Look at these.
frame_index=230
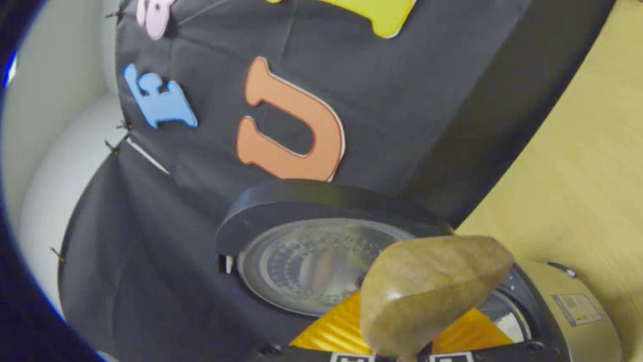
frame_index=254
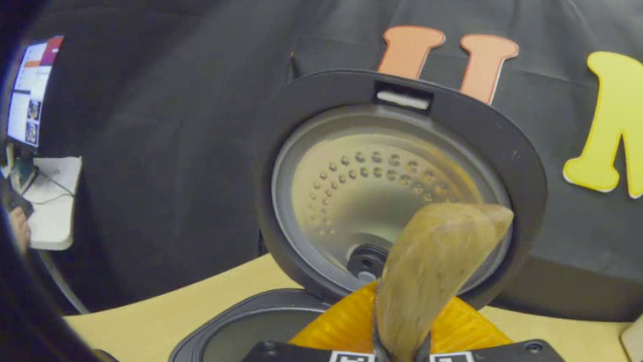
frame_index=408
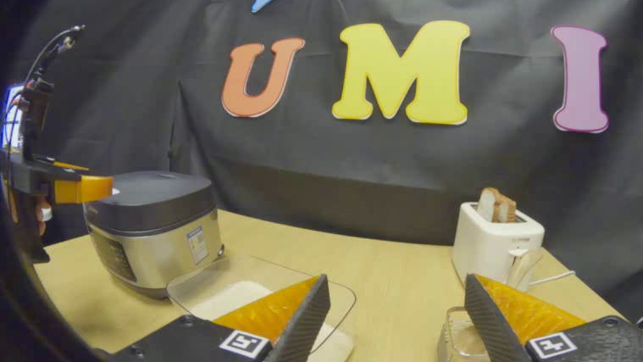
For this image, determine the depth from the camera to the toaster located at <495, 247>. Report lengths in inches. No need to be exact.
14 inches.
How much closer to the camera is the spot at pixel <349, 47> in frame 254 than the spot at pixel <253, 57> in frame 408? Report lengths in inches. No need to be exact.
8 inches.
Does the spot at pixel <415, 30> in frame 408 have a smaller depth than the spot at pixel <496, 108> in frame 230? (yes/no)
No.
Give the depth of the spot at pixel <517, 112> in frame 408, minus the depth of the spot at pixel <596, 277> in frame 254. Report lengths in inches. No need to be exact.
7 inches.
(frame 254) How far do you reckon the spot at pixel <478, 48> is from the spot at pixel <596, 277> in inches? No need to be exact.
23 inches.
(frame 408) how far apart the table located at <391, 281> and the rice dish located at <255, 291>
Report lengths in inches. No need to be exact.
10 inches.
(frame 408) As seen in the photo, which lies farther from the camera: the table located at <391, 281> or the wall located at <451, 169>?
The wall.
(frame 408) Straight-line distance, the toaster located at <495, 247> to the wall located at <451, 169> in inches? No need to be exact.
11 inches.
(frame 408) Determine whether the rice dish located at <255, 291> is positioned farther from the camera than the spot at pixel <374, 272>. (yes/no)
No.
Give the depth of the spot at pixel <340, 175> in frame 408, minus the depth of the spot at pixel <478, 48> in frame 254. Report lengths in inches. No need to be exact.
10 inches.
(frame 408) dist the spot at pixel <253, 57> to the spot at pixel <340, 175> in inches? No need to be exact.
22 inches.
